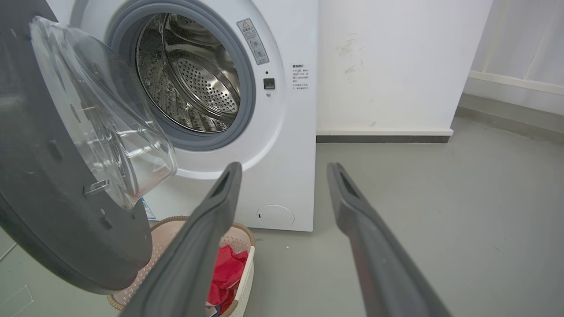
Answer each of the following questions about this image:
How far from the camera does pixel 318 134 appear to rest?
45.10 inches

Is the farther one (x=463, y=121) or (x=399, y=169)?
(x=463, y=121)

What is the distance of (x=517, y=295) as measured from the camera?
0.511 metres

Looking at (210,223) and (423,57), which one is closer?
(210,223)

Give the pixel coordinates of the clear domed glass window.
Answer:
[107, 120]

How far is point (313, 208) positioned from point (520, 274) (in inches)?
23.12

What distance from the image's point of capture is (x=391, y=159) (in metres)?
1.014

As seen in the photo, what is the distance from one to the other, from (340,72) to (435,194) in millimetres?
625

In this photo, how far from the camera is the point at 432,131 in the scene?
1.061 metres

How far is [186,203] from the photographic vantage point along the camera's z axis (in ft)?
2.235

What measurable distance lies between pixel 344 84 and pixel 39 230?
104.3cm

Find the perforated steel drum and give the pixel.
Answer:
(198,88)

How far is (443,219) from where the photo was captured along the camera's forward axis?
2.362 ft

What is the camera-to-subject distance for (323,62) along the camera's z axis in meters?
0.946

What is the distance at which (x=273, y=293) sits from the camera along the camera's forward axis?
0.574 metres

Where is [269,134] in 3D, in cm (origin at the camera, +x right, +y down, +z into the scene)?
(-2.4, -5.5, 51.5)

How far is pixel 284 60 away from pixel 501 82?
5.004ft

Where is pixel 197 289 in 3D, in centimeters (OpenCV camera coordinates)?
(-2.5, 4.1, 6.7)

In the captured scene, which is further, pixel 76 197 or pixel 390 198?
pixel 390 198
